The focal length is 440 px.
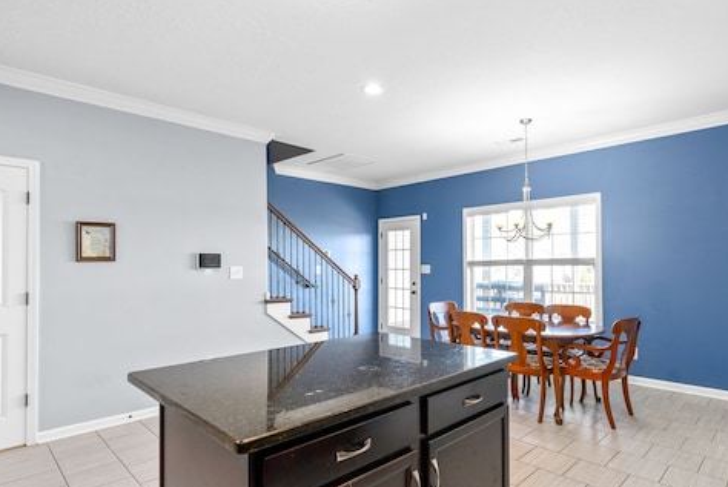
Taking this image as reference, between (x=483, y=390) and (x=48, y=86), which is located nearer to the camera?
(x=483, y=390)

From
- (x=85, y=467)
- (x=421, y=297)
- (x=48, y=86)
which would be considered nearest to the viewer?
(x=85, y=467)

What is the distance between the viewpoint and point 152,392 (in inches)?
59.0

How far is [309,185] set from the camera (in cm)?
681

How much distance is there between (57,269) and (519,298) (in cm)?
487

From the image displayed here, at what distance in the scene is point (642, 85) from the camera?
3.39 metres

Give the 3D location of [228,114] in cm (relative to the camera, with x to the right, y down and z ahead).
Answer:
(-124, -120, 431)

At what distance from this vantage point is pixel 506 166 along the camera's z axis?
5.81 m

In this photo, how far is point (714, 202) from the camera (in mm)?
3981

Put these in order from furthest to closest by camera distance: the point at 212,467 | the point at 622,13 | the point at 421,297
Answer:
the point at 421,297 → the point at 622,13 → the point at 212,467

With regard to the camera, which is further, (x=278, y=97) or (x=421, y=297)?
(x=421, y=297)

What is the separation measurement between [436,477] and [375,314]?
6.00 metres

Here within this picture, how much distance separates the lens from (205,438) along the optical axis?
1.31m

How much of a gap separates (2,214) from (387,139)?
11.3 feet

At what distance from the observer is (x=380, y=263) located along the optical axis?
7.55 m

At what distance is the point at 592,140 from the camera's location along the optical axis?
484 centimetres

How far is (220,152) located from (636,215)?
437 cm

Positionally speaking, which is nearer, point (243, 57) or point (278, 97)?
point (243, 57)

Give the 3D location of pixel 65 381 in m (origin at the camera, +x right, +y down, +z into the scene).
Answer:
(-2.28, 1.07, 3.58)

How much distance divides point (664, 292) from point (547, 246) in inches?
55.4

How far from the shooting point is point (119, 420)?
12.5ft

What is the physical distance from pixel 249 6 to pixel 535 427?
3.50m

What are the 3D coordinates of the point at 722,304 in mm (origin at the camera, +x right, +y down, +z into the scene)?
(3428, 586, 3894)
